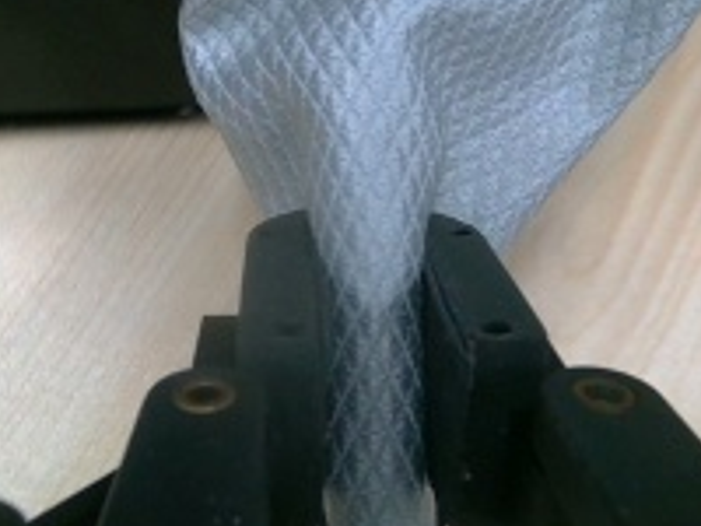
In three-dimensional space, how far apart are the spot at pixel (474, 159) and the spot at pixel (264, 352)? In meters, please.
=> 0.044 m
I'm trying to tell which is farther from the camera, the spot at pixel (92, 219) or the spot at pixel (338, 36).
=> the spot at pixel (92, 219)
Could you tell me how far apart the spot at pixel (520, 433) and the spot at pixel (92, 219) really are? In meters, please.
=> 0.094 m
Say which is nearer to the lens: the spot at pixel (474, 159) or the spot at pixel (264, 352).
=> the spot at pixel (264, 352)
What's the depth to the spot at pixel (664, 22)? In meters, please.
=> 0.099 m
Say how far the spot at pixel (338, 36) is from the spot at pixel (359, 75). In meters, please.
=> 0.005 m
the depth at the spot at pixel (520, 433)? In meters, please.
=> 0.072 m
